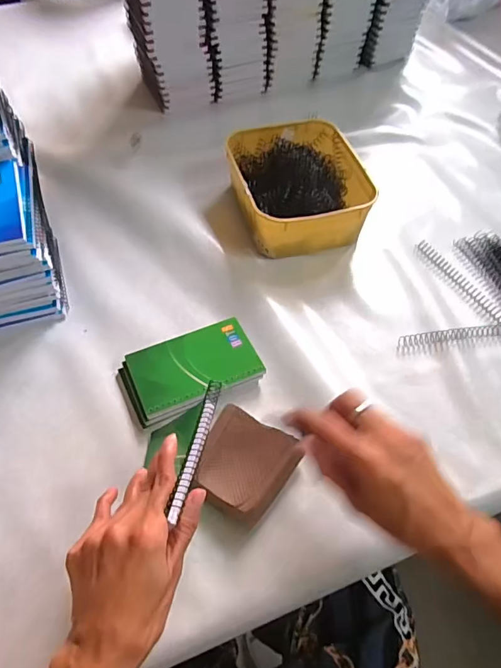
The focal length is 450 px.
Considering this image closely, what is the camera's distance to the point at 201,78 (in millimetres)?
781

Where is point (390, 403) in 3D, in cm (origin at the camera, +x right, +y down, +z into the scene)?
(14.4, 7.3, 47.2)

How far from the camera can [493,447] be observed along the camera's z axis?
452mm

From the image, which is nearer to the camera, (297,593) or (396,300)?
(297,593)

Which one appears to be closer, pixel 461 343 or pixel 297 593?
pixel 297 593

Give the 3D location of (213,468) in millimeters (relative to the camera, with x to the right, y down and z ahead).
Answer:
(-34, 124, 409)

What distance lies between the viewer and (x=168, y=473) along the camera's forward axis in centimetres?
33.2

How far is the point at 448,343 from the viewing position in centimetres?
52.4

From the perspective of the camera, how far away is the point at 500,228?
2.052 ft

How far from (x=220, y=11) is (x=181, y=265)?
1.387 ft

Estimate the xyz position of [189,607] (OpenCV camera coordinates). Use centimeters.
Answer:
(-5.0, 22.4, 35.5)

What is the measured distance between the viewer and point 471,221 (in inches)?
25.39

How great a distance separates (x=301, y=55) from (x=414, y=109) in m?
0.219

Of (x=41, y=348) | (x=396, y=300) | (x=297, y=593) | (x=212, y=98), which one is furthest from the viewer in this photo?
(x=212, y=98)

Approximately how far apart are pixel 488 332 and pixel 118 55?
0.848m

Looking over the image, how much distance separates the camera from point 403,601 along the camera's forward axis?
489 millimetres

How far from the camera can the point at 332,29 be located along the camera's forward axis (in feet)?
2.695

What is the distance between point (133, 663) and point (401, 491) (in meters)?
0.199

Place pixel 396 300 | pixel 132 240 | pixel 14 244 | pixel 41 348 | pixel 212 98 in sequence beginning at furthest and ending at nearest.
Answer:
pixel 212 98
pixel 132 240
pixel 396 300
pixel 41 348
pixel 14 244

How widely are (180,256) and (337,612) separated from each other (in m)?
0.460

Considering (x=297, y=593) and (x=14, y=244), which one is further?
(x=14, y=244)

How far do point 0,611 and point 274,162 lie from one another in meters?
0.565

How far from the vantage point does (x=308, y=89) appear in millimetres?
886
